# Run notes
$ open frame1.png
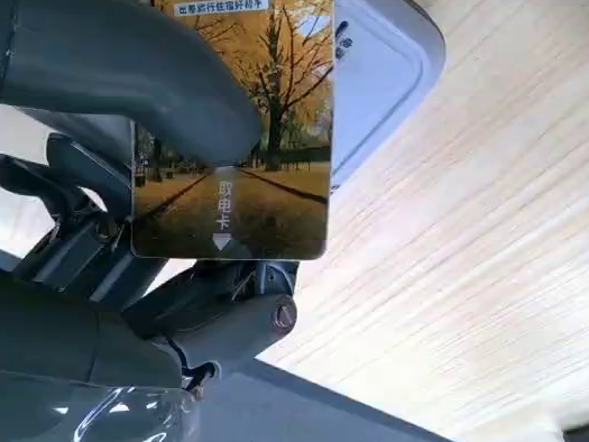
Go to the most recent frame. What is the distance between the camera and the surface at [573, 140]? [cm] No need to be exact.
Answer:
18 cm
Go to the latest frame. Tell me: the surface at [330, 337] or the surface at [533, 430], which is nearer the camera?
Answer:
the surface at [330, 337]
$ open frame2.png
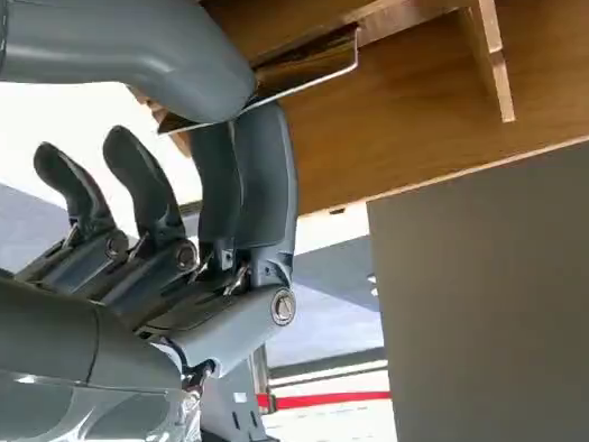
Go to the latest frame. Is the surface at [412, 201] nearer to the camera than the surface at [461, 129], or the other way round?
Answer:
the surface at [461, 129]
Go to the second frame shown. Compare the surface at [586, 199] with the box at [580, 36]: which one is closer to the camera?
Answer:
the box at [580, 36]
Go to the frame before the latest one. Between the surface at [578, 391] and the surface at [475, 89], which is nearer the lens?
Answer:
the surface at [475, 89]
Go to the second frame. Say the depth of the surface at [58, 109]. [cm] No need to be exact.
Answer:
31 cm
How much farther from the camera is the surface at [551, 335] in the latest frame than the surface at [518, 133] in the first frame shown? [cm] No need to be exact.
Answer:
8 cm
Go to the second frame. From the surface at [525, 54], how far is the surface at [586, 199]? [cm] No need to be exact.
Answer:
16 cm
